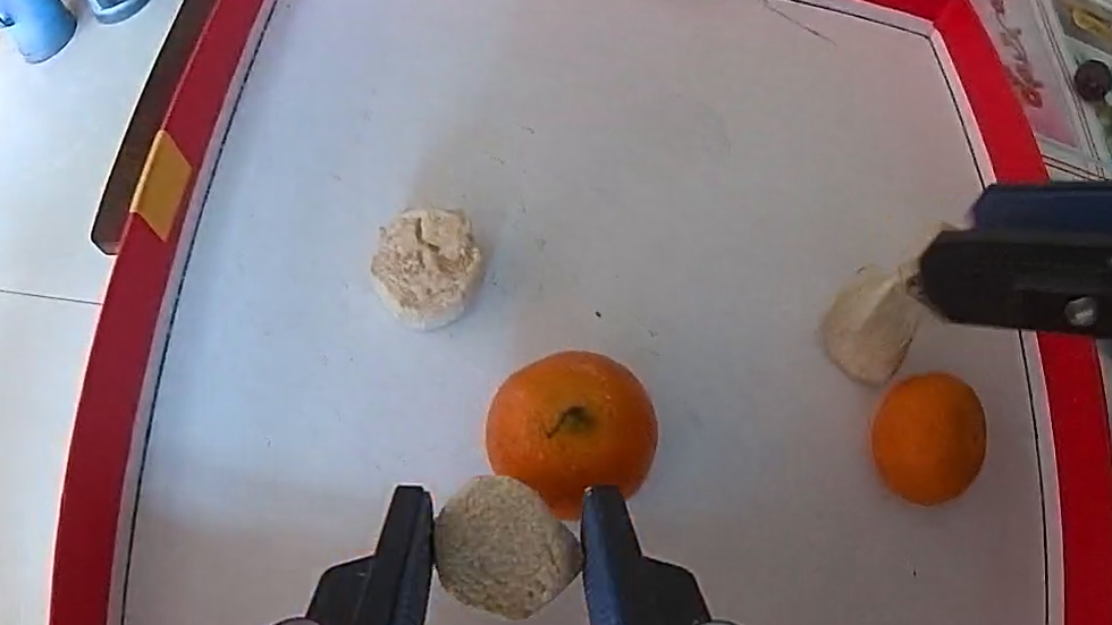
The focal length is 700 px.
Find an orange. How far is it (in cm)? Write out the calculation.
Location: (569, 423)
Edge pixels: (491, 467), (649, 399)
Apparent span = sqrt((649 - 491)^2 + (467 - 399)^2) = 172 px
Actual span ≈ 3.4 cm
Distance from the camera = focal length * actual span / apparent span = 700 * 3.4 / 172 = 13.8 cm
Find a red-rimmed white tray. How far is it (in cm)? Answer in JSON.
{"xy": [676, 157], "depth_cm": 19.4}
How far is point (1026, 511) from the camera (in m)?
0.16
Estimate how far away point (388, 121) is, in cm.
19.4
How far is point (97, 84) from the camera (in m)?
1.21
